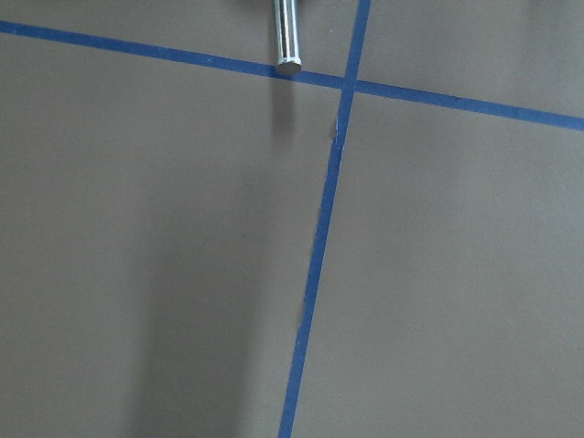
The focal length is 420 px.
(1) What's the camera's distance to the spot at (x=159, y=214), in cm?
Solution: 35.0 cm
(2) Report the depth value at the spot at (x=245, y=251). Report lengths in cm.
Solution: 34.6 cm
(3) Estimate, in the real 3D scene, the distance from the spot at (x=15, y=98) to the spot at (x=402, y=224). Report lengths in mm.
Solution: 343 mm
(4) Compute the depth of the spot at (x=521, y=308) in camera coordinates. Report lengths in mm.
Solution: 338 mm
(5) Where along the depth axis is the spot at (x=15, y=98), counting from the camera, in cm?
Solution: 35.7 cm
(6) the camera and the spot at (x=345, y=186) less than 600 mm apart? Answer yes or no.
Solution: yes
